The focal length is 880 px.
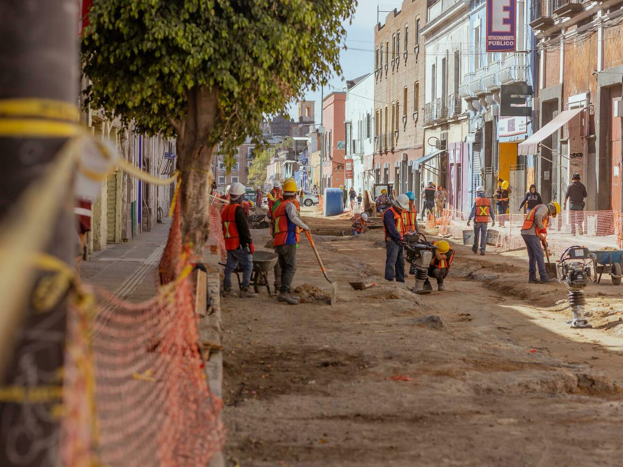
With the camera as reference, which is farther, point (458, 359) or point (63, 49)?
point (458, 359)

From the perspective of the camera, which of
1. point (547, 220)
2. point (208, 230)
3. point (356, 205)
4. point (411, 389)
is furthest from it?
point (356, 205)

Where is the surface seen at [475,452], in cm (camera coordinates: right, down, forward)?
(103, 138, 553)

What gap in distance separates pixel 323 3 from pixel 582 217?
14743mm

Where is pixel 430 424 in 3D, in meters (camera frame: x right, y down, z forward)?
(0.85, 1.36, 6.27)

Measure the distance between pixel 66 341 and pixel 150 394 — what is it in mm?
3559

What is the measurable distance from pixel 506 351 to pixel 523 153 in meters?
20.1

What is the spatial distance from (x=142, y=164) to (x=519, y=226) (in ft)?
39.8

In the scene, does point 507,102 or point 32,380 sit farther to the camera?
point 507,102

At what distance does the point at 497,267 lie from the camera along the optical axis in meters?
19.3

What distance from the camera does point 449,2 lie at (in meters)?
41.8

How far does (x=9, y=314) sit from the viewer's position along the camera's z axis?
2024 millimetres

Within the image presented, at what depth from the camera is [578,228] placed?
23.7 metres

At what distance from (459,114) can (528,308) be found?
1033 inches

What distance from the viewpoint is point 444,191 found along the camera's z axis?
131 ft

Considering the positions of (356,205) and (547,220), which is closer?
(547,220)

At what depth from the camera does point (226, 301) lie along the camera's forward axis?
1272 centimetres

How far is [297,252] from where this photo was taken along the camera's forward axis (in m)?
23.5

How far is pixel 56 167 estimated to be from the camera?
2.13 m

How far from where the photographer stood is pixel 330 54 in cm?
1178

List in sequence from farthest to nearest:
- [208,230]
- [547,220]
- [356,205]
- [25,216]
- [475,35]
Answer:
[356,205] → [475,35] → [547,220] → [208,230] → [25,216]

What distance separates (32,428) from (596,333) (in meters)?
10.4

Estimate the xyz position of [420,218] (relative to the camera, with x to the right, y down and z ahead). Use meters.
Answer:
(5.38, -0.74, 43.58)
